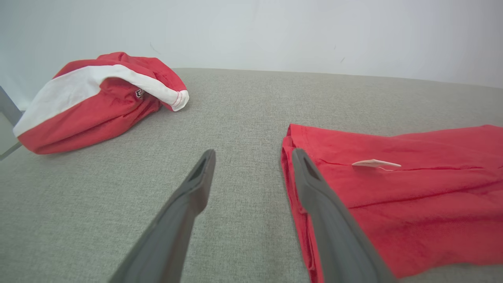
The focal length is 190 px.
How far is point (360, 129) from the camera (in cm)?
25.2
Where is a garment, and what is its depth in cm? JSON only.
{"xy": [105, 90], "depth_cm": 22.3}
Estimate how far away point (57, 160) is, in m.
0.219
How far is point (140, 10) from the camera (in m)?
0.529
